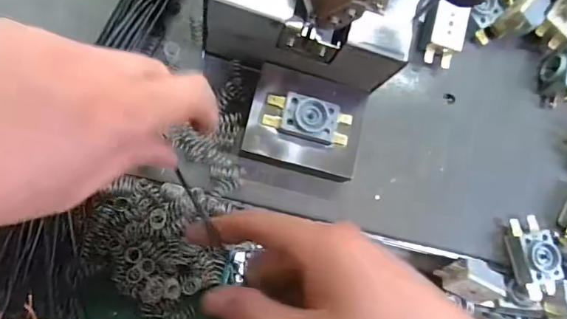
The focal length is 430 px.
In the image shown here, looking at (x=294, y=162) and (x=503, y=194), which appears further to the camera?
(x=503, y=194)

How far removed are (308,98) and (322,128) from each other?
0.88 inches

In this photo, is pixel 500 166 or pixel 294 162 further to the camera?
pixel 500 166

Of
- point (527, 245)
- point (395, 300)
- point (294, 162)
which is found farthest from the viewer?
point (527, 245)

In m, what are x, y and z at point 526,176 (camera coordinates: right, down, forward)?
(0.193, 0.013, 0.350)

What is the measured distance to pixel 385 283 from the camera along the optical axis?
184mm

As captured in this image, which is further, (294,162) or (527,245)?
(527,245)

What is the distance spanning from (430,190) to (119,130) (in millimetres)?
254

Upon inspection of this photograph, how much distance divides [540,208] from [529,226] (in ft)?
0.07

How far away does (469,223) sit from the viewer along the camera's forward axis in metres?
0.34

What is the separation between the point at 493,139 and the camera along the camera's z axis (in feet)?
1.17

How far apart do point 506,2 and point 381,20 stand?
130 mm

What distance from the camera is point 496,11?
13.81 inches

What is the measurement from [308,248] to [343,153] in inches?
4.90

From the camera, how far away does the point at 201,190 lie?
0.30m

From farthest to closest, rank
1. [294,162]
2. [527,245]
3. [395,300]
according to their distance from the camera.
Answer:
1. [527,245]
2. [294,162]
3. [395,300]

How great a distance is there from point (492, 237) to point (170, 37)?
0.29 meters

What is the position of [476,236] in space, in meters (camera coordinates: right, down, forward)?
(0.151, 0.060, 0.341)

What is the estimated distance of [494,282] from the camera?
1.075ft

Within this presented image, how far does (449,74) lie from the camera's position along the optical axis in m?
0.35

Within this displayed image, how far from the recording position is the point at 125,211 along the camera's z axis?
0.988 ft

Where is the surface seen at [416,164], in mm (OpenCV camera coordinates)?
(104, 4, 339)

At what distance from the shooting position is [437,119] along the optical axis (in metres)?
0.35
